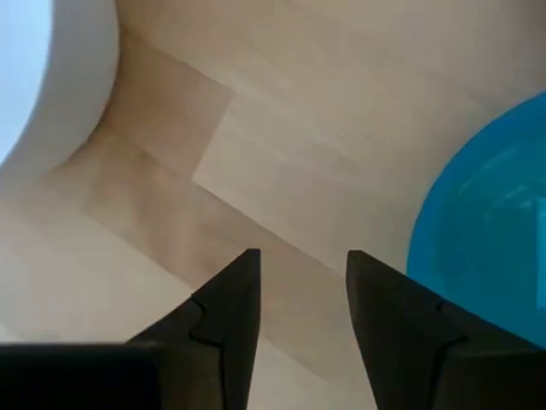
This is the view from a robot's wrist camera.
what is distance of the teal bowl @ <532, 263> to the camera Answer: 15.2 cm.
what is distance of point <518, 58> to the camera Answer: 14.8 cm.
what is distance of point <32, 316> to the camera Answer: 22.1 cm.
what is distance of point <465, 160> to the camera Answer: 15.4 cm.
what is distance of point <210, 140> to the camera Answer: 18.3 cm.
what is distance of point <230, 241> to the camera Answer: 18.6 cm.
